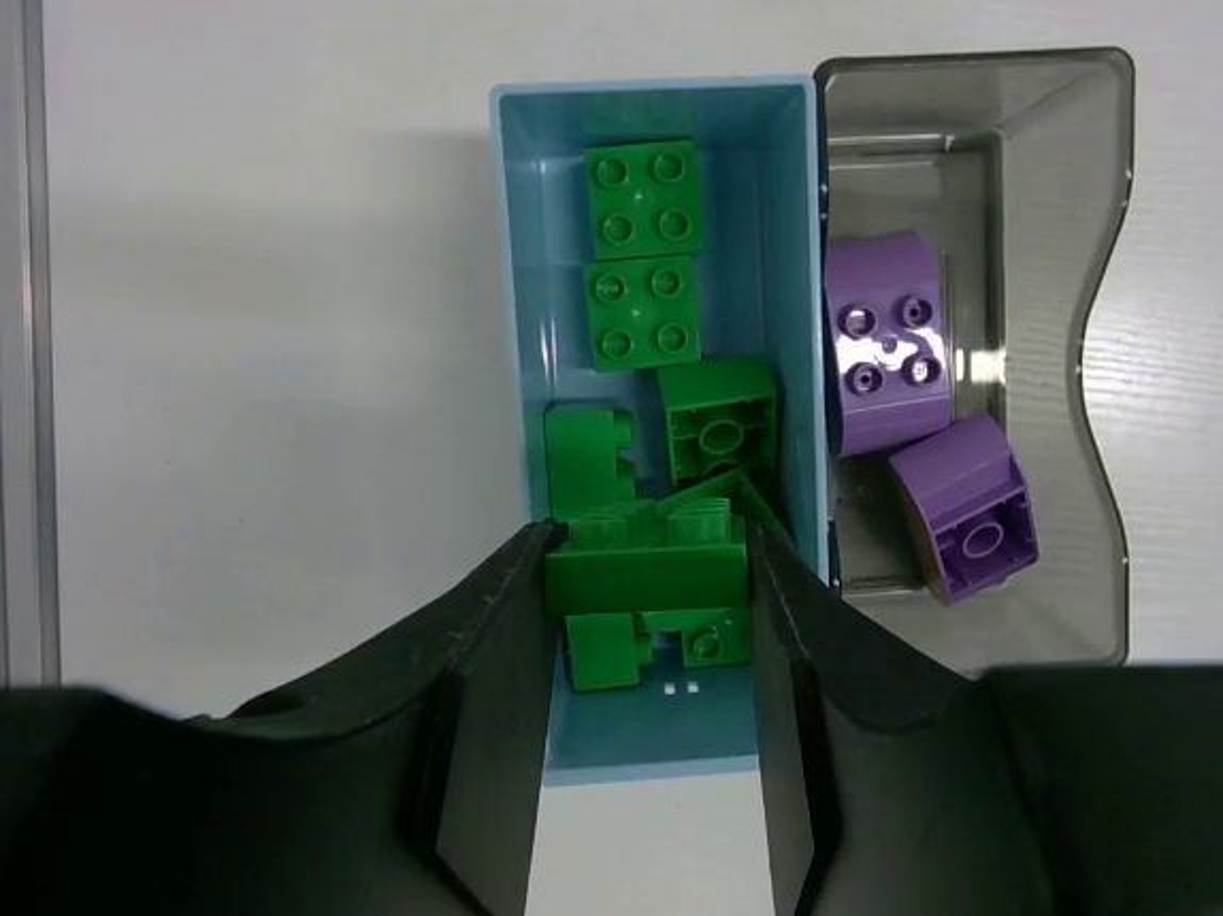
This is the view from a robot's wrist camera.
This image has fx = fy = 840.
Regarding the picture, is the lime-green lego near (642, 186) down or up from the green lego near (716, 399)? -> up
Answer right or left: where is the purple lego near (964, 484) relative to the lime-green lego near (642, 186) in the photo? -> right
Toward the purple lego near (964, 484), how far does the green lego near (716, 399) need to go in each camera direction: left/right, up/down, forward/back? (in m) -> right 0.07 m, down 0.02 m, forward 0.00 m
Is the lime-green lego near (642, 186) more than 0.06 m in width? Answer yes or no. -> no
